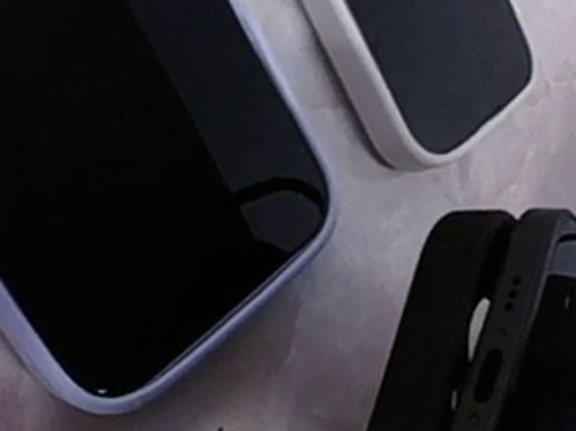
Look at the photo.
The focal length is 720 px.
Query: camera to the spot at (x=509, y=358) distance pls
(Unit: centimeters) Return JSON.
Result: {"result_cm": 10.0}
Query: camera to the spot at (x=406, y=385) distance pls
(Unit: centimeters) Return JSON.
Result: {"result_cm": 10.3}
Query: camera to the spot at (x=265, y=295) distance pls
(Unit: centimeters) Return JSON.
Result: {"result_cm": 14.2}
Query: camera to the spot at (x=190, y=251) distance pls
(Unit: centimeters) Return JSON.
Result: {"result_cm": 13.4}
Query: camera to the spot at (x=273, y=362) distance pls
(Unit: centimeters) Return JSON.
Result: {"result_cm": 15.5}
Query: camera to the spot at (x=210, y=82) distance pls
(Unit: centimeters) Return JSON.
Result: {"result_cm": 14.0}
